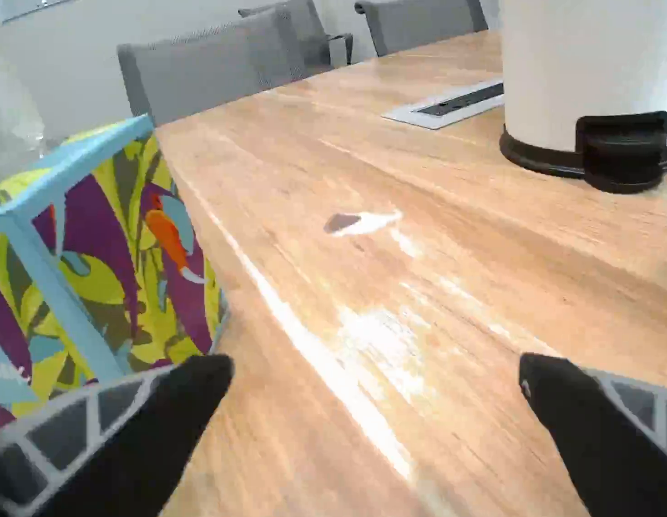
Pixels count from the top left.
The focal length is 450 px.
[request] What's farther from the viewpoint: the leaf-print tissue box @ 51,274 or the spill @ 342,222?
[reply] spill
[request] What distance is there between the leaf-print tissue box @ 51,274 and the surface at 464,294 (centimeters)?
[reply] 19.8
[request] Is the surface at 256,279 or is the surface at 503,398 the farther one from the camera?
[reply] surface at 256,279
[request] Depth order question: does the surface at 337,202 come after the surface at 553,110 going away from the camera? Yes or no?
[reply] Yes.
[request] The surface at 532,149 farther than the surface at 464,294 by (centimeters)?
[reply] 11.0
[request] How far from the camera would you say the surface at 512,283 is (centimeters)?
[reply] 24.5
